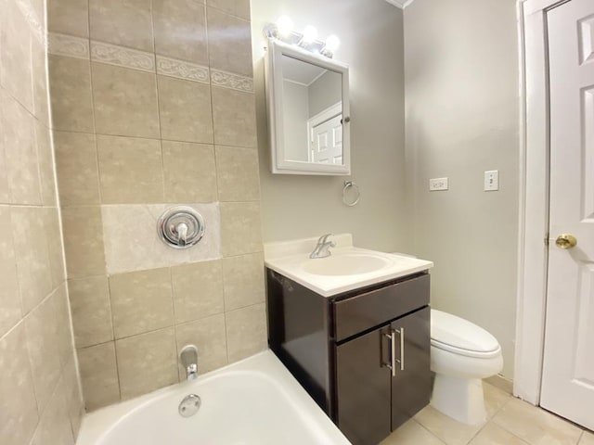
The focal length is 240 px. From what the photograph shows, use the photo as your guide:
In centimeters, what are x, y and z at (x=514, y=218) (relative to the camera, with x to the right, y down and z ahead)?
(116, -2, 130)

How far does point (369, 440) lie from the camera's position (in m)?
0.99

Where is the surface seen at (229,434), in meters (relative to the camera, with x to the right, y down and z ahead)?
(-0.28, 0.89, 1.02)

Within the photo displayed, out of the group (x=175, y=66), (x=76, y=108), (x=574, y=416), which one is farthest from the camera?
(x=574, y=416)

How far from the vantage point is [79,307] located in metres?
0.84

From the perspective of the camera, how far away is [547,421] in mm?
1188

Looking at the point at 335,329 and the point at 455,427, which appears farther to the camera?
the point at 455,427

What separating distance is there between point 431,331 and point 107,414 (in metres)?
1.43

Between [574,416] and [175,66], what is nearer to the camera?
[175,66]

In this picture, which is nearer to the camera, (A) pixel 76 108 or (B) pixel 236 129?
(A) pixel 76 108

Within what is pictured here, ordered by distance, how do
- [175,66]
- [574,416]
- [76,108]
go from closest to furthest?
[76,108]
[175,66]
[574,416]

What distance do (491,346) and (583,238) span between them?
0.63m

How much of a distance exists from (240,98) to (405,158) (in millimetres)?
1294

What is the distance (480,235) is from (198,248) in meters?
1.56

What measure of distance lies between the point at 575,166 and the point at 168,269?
1.82m

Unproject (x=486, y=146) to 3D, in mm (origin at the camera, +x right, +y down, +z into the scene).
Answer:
(1082, -431, 1389)

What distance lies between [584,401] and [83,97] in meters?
2.41

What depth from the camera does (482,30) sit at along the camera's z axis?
1365mm

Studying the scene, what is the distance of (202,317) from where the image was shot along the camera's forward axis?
1044 millimetres

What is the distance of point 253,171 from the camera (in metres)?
1.13

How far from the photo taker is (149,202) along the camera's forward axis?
3.04 feet

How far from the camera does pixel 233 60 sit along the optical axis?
1073 millimetres

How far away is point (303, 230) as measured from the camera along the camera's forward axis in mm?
1416
